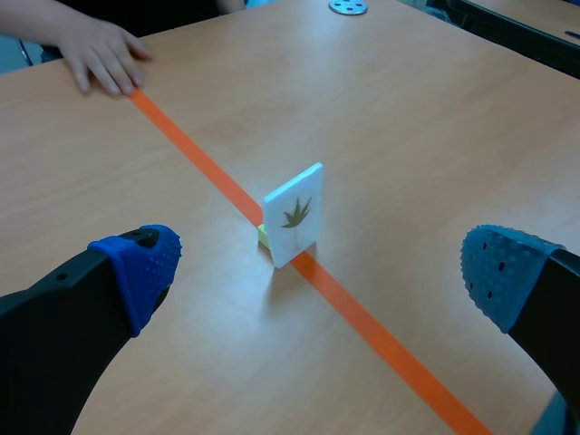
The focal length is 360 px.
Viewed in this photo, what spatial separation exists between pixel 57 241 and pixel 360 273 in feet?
0.900

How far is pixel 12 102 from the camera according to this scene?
43.1 centimetres

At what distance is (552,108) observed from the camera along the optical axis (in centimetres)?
49.2

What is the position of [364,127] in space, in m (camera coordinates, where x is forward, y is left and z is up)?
(0.442, -0.089, 0.121)

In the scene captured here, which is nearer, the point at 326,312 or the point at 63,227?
the point at 326,312

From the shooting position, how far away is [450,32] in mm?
614

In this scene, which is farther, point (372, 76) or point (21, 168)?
point (372, 76)

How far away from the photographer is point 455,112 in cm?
47.2

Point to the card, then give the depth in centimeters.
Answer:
(294, 215), 28.4 centimeters

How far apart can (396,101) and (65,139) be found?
41.1 centimetres

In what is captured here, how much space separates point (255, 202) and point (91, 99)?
0.268 m

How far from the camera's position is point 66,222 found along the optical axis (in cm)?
33.2

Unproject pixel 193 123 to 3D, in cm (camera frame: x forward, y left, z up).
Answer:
(42.7, 12.0, 12.1)

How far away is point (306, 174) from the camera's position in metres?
0.268

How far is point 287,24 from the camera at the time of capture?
0.593 m

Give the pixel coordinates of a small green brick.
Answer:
[265, 236]

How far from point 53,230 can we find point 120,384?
165 mm

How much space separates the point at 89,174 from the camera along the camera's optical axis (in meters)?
0.369
